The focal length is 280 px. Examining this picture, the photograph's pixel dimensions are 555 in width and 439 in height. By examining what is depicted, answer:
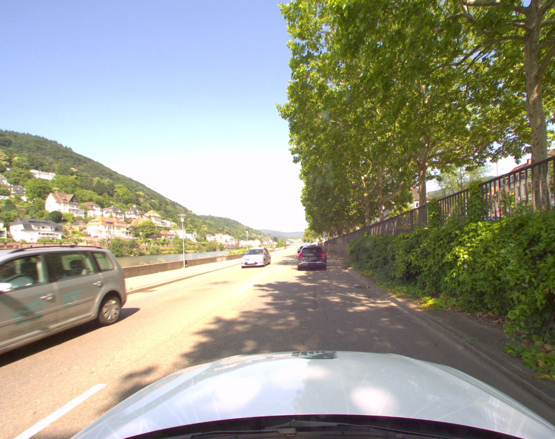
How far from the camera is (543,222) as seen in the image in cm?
328

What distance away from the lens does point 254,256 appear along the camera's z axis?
21.7m

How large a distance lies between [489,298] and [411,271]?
304 centimetres

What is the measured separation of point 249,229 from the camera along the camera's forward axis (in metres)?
43.0

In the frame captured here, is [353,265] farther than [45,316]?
Yes

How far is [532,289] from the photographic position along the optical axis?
312 centimetres

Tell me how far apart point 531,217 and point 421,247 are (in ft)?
10.6

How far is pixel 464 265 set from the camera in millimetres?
5208

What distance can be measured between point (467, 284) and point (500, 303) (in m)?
0.61

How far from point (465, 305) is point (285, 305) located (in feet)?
13.5

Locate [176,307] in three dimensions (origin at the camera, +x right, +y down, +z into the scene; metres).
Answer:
(-2.62, 2.30, 7.51)

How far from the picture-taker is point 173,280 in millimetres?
14172

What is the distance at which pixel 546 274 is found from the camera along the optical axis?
2.92 m

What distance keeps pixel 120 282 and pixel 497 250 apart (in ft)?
24.2

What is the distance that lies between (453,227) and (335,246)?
3520cm

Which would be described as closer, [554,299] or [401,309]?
[554,299]

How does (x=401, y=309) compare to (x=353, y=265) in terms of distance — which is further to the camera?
(x=353, y=265)

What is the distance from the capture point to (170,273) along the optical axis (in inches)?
699

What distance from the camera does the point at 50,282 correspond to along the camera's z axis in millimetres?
4845

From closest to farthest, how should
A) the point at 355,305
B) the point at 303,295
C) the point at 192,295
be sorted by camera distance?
the point at 355,305
the point at 303,295
the point at 192,295

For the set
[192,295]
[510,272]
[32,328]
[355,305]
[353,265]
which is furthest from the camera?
[353,265]

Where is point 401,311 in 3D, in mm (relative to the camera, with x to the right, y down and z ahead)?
(2863, 2076, 5902)

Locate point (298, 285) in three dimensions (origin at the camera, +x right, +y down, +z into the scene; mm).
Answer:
(834, 2488, 10282)
